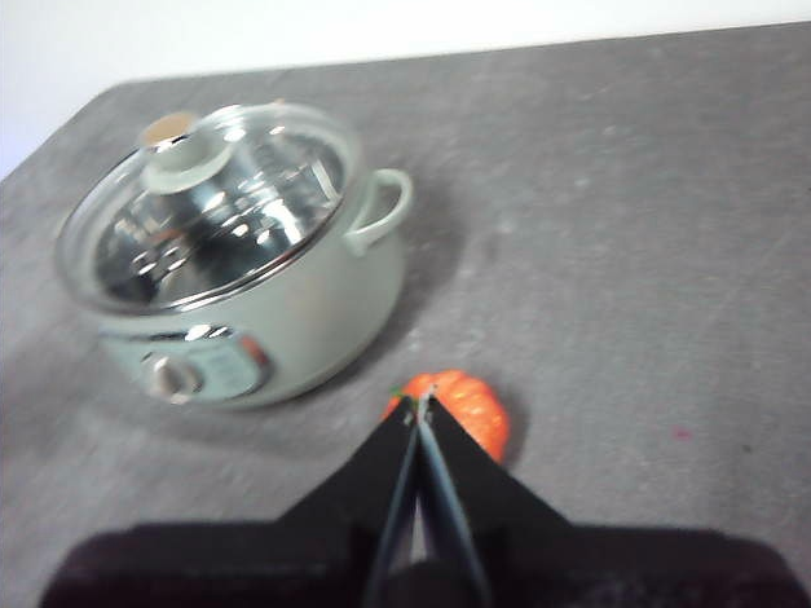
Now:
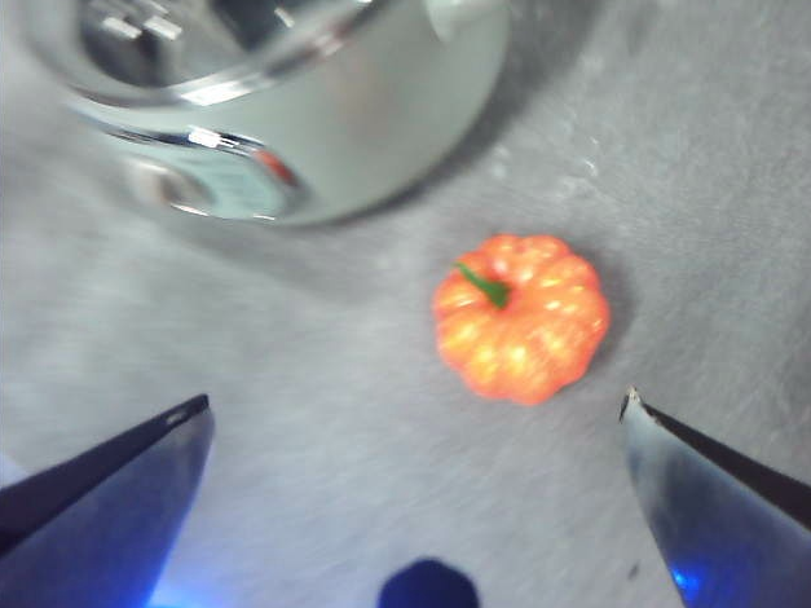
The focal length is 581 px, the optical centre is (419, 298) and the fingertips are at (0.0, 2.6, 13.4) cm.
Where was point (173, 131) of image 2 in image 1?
[176, 329]
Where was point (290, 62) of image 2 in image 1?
[254, 278]
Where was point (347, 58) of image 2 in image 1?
[292, 274]
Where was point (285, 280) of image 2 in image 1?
[261, 452]
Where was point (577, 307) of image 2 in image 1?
[480, 408]
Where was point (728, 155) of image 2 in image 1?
[565, 313]
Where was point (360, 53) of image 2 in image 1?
[301, 271]
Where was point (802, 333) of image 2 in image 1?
[642, 414]
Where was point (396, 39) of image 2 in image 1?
[324, 258]
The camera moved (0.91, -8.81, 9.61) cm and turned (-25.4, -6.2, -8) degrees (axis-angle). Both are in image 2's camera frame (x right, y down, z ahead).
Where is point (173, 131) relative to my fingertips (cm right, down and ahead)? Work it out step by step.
In image 1: (176, 329)
Lens distortion: small
Without the rotation = (176, 329) rotated by (25.4, 6.2, 8) degrees = (246, 31)
Parallax in y = 31 − 131 = -100 px
Pixels from centre = 31 − 298 = -267 px
Depth = (focal length × move down − pixels from centre × move ahead) ÷ parallax = (581 × (-8.81) − (-267) × 9.61) ÷ (-100) = (-5118.61 − (-2565.87)) ÷ (-100) = -2552.74 ÷ (-100) = 25.5 cm
Right of the camera = (x − centre x) × depth ÷ focal length = (173 − 419) × 25.5 ÷ 581 = -10.8 cm
Down from the camera = (y − centre y) × depth ÷ focal length = (131 − 298) × 25.5 ÷ 581 = -7.3 cm
From the fingertips = (right, down, depth) − fingertips = (-10.8, -7.3, 25.5) − (0.0, 2.6, 13.4) = (-10.8, -9.9, 12.1) cm
Between the fingers? no
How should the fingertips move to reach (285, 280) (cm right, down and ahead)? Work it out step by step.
In image 1: (261, 452)
Lens distortion: small
Without the rotation = (261, 452) rotated by (25.4, 6.2, 8) degrees = (328, 171)
Parallax in y = 171 − 280 = -109 px
Pixels from centre = 171 − 298 = -127 px
Depth = (focal length × move down − pixels from centre × move ahead) ÷ parallax = (581 × (-8.81) − (-127) × 9.61) ÷ (-109) = (-5118.61 − (-1220.47)) ÷ (-109) = -3898.14 ÷ (-109) = 35.8 cm
Right of the camera = (x − centre x) × depth ÷ focal length = (285 − 419) × 35.8 ÷ 581 = -8.3 cm
Down from the camera = (y − centre y) × depth ÷ focal length = (280 − 298) × 35.8 ÷ 581 = -1.1 cm
From the fingertips = (right, down, depth) − fingertips = (-8.3, -1.1, 35.8) − (0.0, 2.6, 13.4) = (-8.3, -3.7, 22.4) cm
Between the fingers? no
